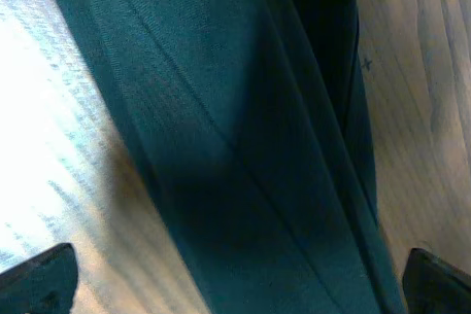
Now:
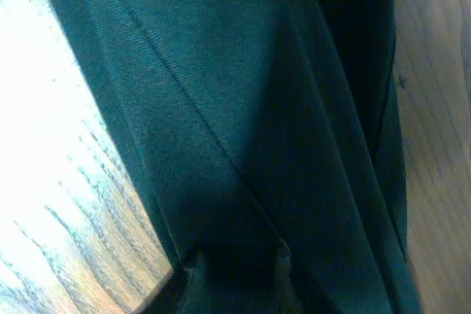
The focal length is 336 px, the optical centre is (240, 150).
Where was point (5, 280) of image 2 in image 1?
[14, 251]
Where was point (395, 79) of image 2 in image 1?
[360, 61]
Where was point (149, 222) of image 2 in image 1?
[147, 195]
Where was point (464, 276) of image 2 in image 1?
[430, 240]
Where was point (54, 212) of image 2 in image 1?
[56, 186]
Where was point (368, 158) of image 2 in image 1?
[339, 132]
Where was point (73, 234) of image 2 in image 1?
[75, 207]
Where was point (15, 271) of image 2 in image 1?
[22, 242]
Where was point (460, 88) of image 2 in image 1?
[419, 68]
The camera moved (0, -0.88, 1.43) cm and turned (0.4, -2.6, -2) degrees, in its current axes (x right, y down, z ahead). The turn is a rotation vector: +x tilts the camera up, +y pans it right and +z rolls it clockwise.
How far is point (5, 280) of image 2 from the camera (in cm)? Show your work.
Match in image 1: (14, 251)
Lens distortion: small
Corrected for the turn = (14, 251) rotated by (-0.4, 2.6, 2) degrees = (32, 243)
Disparity in y = 243 - 280 = -37 px
Pixels from centre = 243 - 150 = 93 px
Depth = (focal length * move down - pixels from centre * move ahead) / disparity = (336 * (-0.88) - 93 * 1.43) / (-37) = (-295.68 - 132.99) / (-37) = -428.67 / (-37) = 11.6 cm
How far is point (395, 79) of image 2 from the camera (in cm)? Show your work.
Match in image 1: (360, 61)
Lens distortion: small
Corrected for the turn = (360, 61) rotated by (-0.4, 2.6, 2) degrees = (380, 67)
Disparity in x = 380 - 395 = -15 px
Pixels from centre = 380 - 240 = 140 px
Depth = (focal length * move right - pixels from centre * move ahead) / disparity = (336 * 0 - 140 * 1.43) / (-15) = (0 - 200.2) / (-15) = -200.2 / (-15) = 13.3 cm
